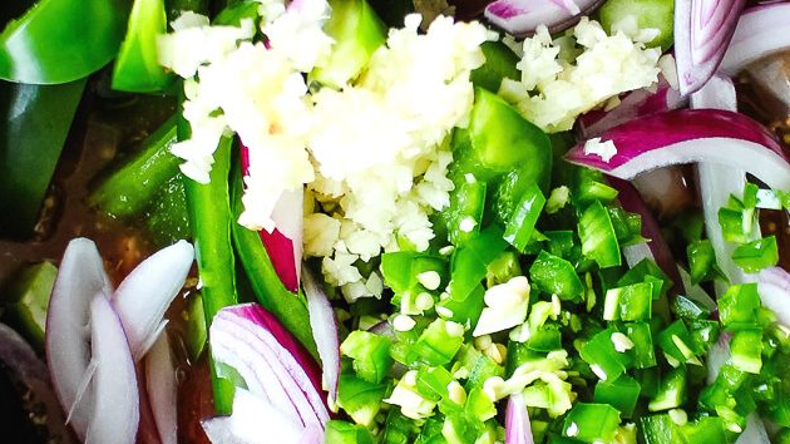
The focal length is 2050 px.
The overall length of the minced garlic pile works out to 3.4in.
From the lens, the minced garlic pile is about 14.8in away.
